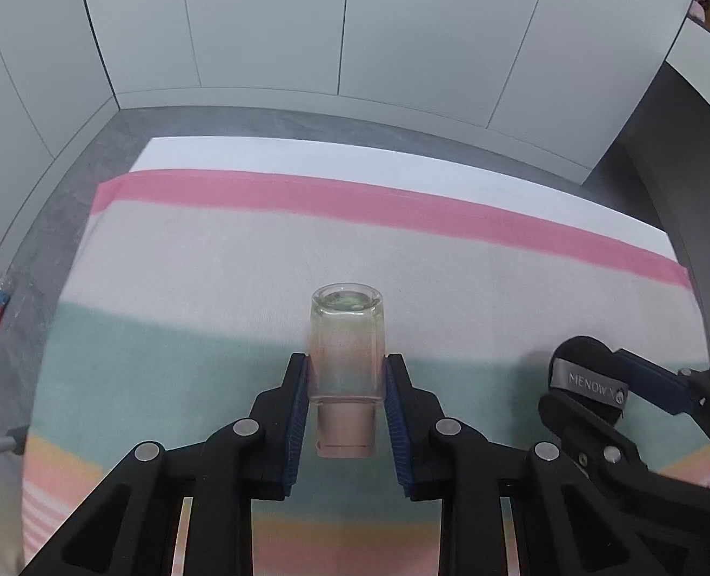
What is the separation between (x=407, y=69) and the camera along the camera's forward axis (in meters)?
0.76

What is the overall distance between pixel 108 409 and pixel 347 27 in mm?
919

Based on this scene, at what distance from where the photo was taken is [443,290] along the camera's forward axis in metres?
0.17

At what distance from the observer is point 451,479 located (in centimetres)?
6.2

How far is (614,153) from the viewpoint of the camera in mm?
1101

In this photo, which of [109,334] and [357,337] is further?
[109,334]

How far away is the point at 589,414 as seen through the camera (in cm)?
9.1

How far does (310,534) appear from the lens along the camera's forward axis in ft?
0.36

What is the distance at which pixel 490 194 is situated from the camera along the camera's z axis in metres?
0.20

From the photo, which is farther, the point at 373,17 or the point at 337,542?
the point at 373,17

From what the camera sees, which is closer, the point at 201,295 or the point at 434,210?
the point at 201,295

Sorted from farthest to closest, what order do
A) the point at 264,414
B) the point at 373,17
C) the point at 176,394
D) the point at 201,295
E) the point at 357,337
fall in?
the point at 373,17 > the point at 201,295 > the point at 176,394 > the point at 357,337 > the point at 264,414

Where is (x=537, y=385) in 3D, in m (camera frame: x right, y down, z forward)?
(0.095, 0.051, 0.148)

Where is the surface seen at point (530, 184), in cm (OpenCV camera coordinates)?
(13.1, -7.6, 21.4)

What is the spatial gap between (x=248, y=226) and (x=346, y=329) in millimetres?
99

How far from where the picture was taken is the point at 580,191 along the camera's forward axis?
3.001ft

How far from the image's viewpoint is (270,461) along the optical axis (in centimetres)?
6.7

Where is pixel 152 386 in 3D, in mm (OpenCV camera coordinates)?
(-93, 46, 129)

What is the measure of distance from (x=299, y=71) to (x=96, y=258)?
35.00 inches

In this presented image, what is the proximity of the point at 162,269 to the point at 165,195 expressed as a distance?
0.183ft

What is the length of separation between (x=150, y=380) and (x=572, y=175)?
1.26 metres

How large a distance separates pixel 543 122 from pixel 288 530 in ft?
3.59

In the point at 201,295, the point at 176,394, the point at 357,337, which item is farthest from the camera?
the point at 201,295
